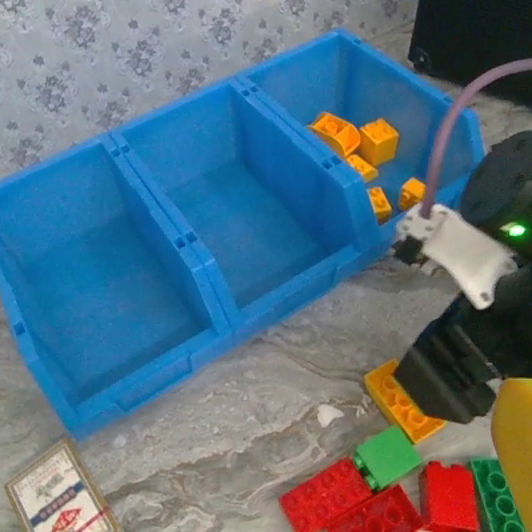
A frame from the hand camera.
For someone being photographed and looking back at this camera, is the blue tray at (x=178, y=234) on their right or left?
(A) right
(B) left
A
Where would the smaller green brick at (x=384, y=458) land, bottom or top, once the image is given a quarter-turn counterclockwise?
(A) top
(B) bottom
A
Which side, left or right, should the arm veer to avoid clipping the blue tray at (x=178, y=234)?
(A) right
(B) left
A
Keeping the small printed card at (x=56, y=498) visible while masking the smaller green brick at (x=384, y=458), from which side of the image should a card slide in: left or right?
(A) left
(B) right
B
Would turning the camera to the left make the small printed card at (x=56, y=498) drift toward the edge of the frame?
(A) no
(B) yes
A
